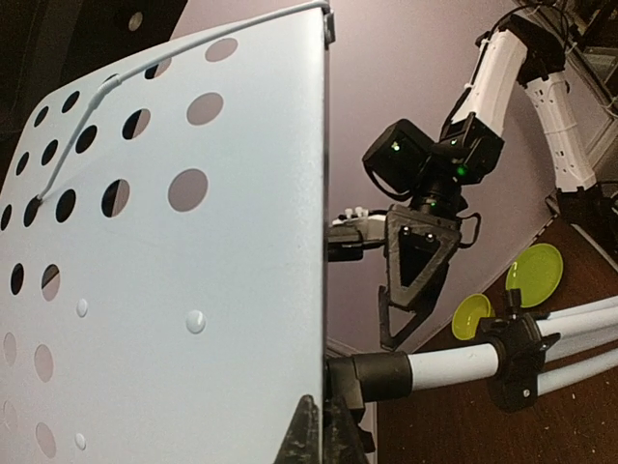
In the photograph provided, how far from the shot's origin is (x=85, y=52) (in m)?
1.48

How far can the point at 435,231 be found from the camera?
0.26 metres

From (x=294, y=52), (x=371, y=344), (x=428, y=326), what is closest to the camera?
(x=294, y=52)

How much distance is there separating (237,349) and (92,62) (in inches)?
91.44

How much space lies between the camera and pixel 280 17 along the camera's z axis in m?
0.15

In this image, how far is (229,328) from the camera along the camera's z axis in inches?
4.14

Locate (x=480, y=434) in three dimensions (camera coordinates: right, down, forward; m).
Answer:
(0.319, 0.376, 0.504)

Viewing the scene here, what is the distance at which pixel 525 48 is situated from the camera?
1.166 feet

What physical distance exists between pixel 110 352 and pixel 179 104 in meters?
0.12

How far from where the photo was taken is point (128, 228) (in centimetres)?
12.8

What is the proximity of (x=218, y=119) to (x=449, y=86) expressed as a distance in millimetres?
597

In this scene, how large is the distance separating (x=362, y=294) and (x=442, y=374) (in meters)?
0.73

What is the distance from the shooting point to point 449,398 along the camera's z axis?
0.64 m

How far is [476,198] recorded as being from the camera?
0.68 meters

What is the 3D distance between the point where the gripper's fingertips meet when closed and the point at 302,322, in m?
0.03

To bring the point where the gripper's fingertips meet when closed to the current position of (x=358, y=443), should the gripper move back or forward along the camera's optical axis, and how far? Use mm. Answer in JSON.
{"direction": "back", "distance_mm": 27}

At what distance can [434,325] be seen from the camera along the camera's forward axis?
2.857 ft

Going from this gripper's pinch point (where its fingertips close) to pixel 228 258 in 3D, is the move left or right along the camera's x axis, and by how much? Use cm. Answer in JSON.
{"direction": "left", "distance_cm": 3.3}

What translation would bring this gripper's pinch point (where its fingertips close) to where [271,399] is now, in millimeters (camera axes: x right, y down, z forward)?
(-15, -3, 0)

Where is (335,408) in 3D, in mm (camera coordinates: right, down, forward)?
(5, 46, 82)

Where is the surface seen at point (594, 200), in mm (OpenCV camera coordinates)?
(453, -67, 396)

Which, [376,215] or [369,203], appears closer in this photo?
[376,215]

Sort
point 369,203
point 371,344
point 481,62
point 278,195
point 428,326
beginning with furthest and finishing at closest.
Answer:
1. point 371,344
2. point 428,326
3. point 369,203
4. point 481,62
5. point 278,195

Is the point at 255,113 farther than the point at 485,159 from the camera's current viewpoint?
No

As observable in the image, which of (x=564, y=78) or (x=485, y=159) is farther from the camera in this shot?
(x=564, y=78)

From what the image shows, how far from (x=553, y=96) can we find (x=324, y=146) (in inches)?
19.06

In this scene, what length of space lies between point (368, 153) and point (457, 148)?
4.10 inches
